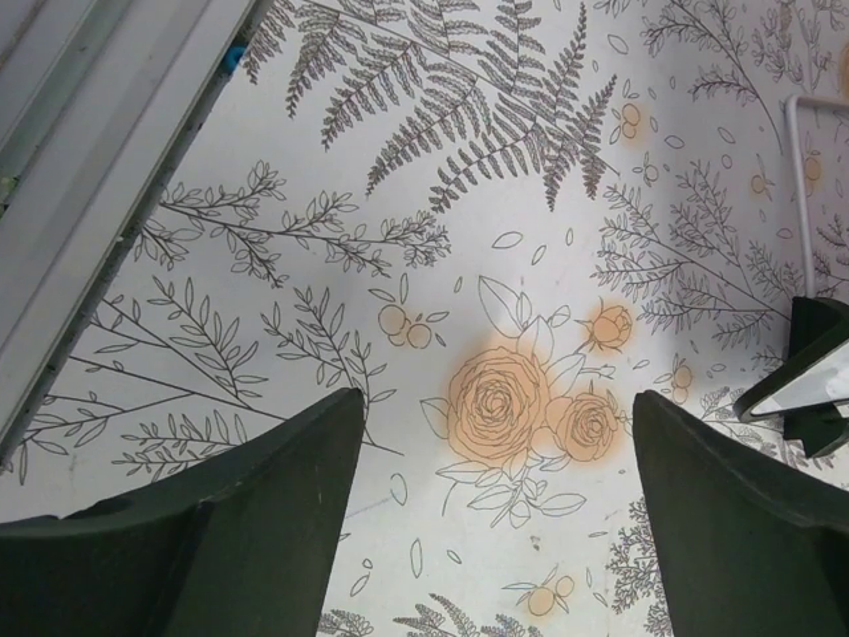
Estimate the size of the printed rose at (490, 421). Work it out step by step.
Real size ~ 3.8 cm
Opposite edges: (480, 459), (510, 352)
Size in the image = sqrt((510 - 480)**2 + (459 - 352)**2) = 111 px
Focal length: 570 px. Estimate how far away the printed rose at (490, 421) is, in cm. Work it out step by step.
Distance = focal length * real size / size in the image = 570 * 3.8 / 111 = 19.5 cm
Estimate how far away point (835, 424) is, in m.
0.249
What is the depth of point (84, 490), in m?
0.142
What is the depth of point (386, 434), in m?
0.179
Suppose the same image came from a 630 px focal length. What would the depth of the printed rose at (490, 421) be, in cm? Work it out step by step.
Distance = focal length * real size / size in the image = 630 * 3.8 / 111 = 21.6 cm
